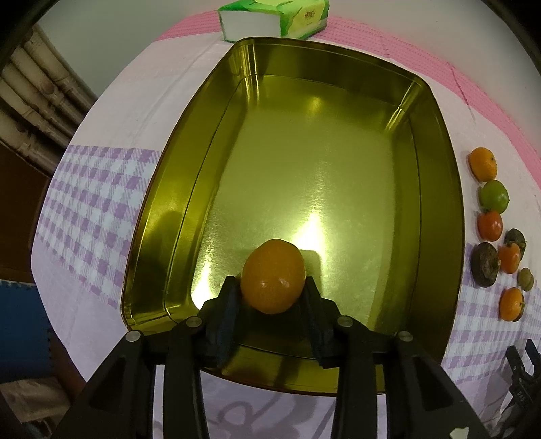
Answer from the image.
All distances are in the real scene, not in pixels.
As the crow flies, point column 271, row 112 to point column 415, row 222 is 5.8 inches.
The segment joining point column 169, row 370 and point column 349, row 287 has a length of 4.5 inches.
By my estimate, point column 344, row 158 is 5.7 inches from the camera.
